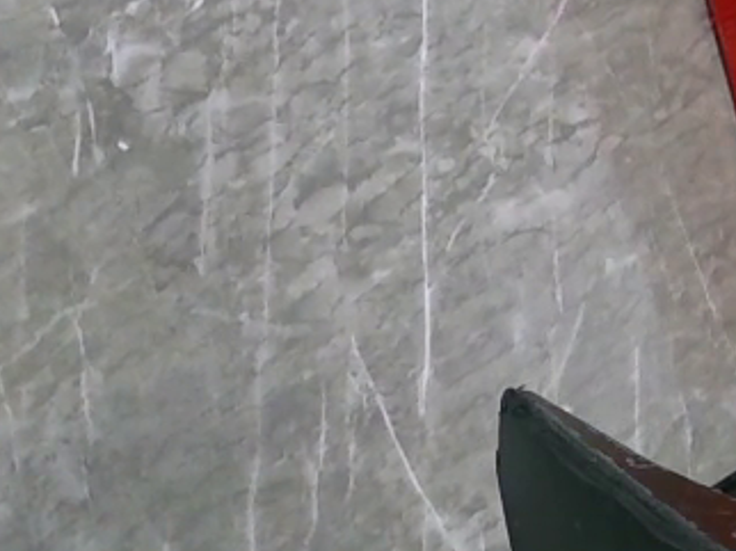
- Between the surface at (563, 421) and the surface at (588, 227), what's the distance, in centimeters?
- Looks like 34.4 cm.
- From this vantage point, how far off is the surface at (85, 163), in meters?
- The depth is 0.339 m.
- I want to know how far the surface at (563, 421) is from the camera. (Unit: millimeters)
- It's roughly 131 mm from the lens.
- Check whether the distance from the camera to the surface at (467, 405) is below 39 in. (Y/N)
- Y
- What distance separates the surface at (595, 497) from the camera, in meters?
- I'd say 0.108 m.
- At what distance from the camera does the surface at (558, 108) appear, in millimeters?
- I'd estimate 459 mm.
